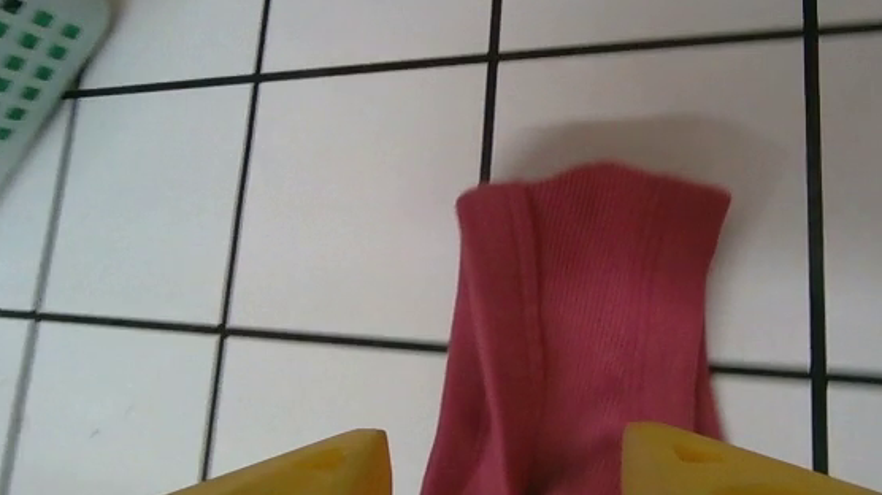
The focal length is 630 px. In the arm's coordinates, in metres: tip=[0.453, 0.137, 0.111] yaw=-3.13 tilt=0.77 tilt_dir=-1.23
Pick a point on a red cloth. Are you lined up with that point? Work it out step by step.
Red cloth: pixel (579, 341)
Going straight down, the gripper lands at: (602, 424)
Gap right in the image ≈ -0.005 m
Gap up in the image ≈ 0.024 m
Image right, in the arm's axes = (cos(yaw), sin(yaw)) = (cos(-3.13), sin(-3.13)) = (-1.000, -0.012)
Image up, in the arm's axes = (-sin(yaw), cos(yaw)) = (0.012, -1.000)
Move = gap right · image right + gap up · image up = -0.005 · (-1.000, -0.012) + 0.024 · (0.012, -1.000) = (0.005, -0.024) m
New position = tip + move = (0.453, 0.137) + (0.005, -0.024) = (0.458, 0.113) m
Length of the move = √(0.005² + (-0.024)²) = 0.025 m
Lined up (within 0.02 m)? 0.025 ≥ 0.02, so no
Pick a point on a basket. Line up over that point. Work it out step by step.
Basket: pixel (43, 8)
Going straight down, the gripper lands at: (602, 424)
Gap right in the image ≈ -0.200 m
Gap up in the image ≈ 0.156 m
Image right, in the arm's axes = (cos(yaw), sin(yaw)) = (cos(-3.13), sin(-3.13)) = (-1.000, -0.012)
Image up, in the arm's axes = (-sin(yaw), cos(yaw)) = (0.012, -1.000)
Move = gap right · image right + gap up · image up = -0.200 · (-1.000, -0.012) + 0.156 · (0.012, -1.000) = (0.202, -0.154) m
New position = tip + move = (0.453, 0.137) + (0.202, -0.154) = (0.655, -0.017) m
Length of the move = √(0.202² + (-0.154)²) = 0.254 m
Lined up to begin with (within 0.02 m)? 0.254 ≥ 0.02, so no
